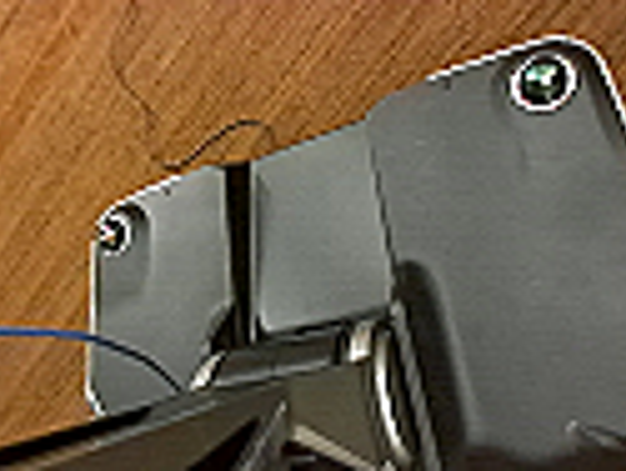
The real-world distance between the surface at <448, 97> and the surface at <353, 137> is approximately 5 inches.
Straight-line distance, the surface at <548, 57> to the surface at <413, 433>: 14 inches.
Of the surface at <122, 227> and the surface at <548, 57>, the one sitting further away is the surface at <122, 227>.
